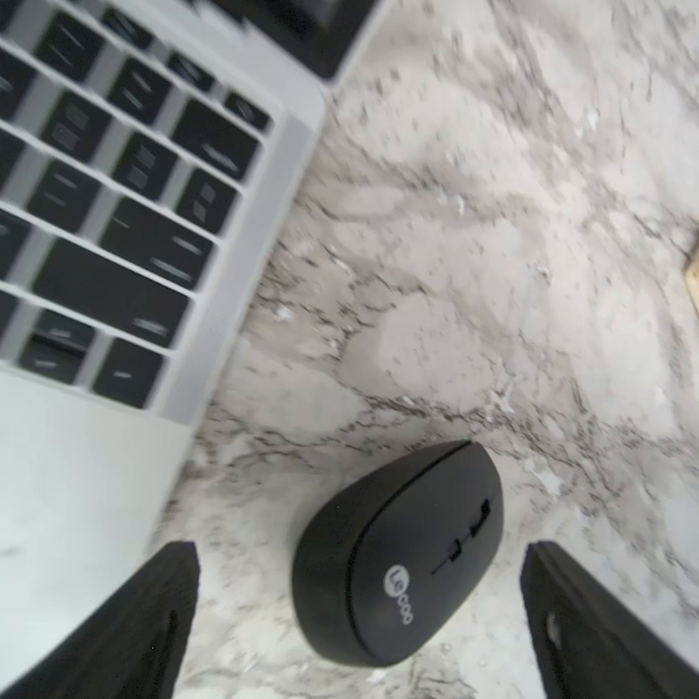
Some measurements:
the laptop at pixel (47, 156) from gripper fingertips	0.135 meters
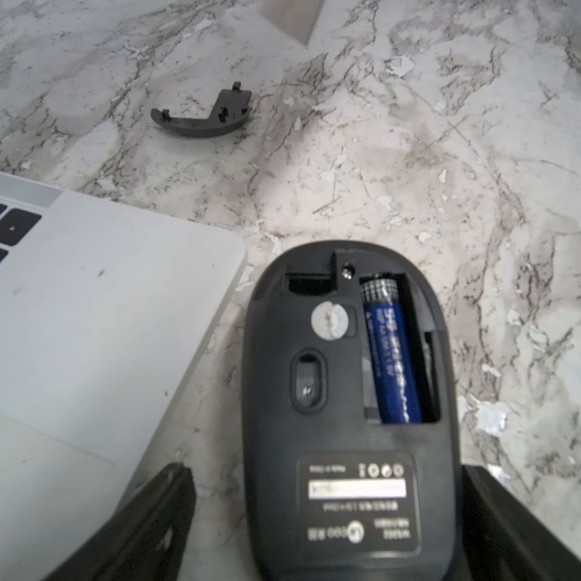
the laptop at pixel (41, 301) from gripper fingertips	0.121 meters
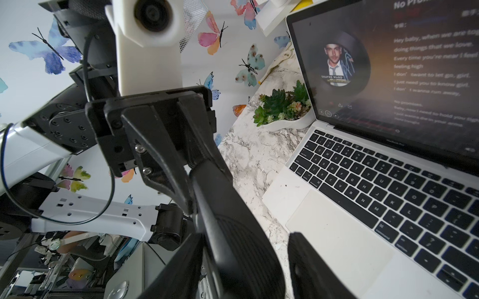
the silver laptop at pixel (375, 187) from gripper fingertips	0.252 meters
